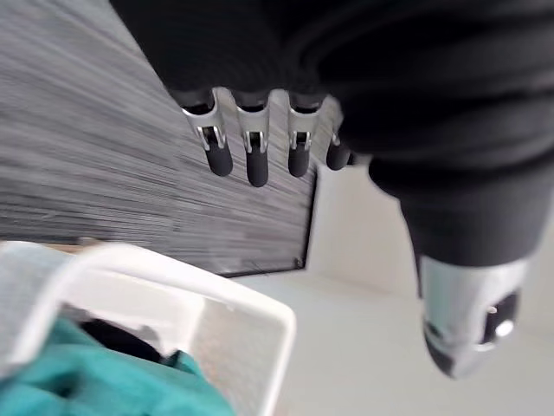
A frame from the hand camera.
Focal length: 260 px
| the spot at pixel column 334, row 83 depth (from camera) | 6.7 cm |
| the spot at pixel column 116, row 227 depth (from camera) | 77.7 cm |
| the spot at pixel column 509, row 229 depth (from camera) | 6.9 cm |
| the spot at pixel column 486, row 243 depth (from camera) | 7.3 cm |
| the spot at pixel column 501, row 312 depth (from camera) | 9.2 cm |
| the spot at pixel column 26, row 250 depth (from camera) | 14.3 cm |
